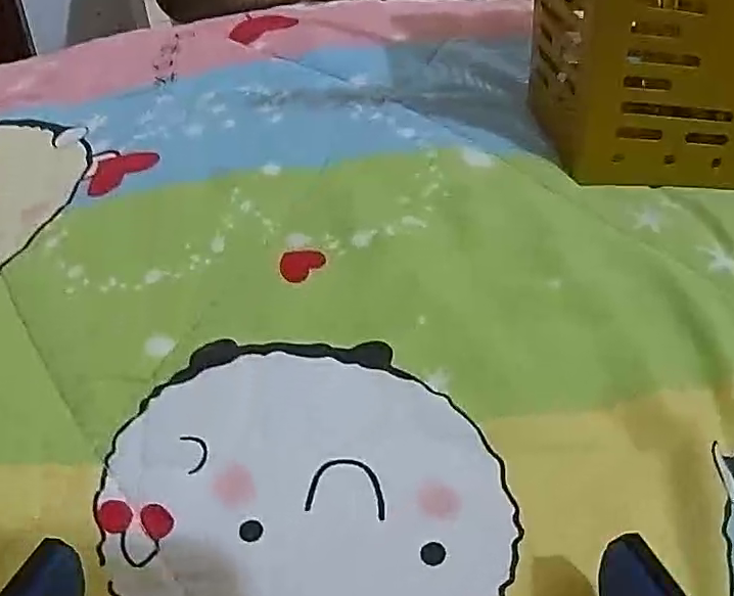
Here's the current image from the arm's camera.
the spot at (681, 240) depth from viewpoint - 0.197 meters.
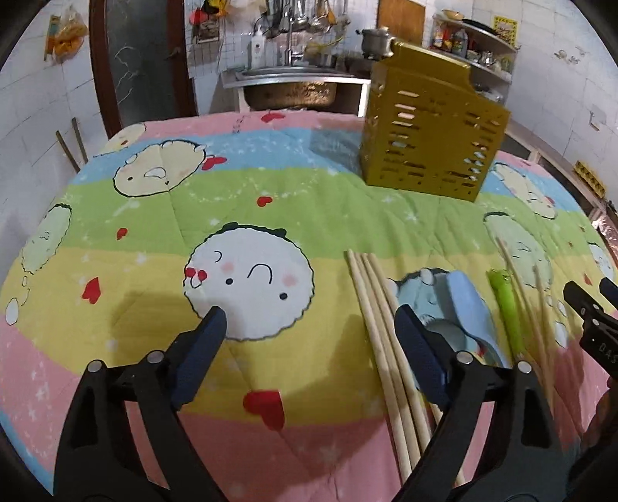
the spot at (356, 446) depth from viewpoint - 0.091 meters.
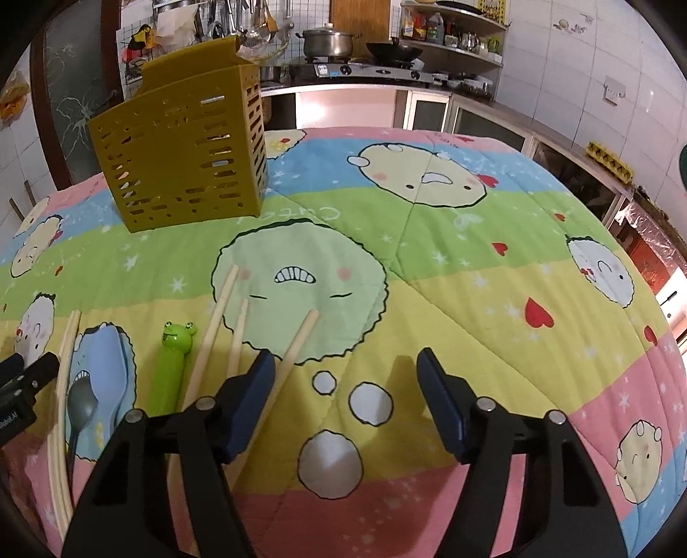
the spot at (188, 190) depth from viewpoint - 0.189 meters.
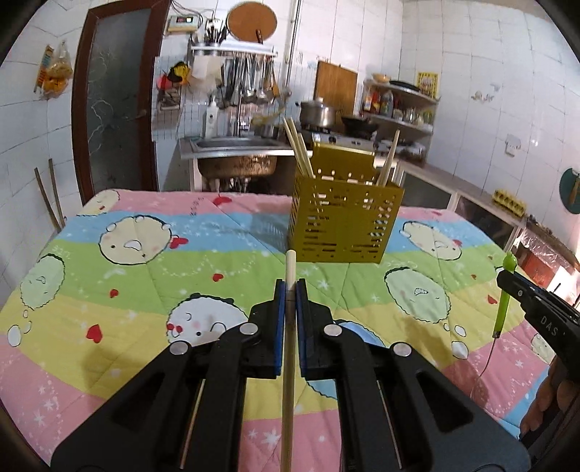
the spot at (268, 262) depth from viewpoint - 0.314 meters.
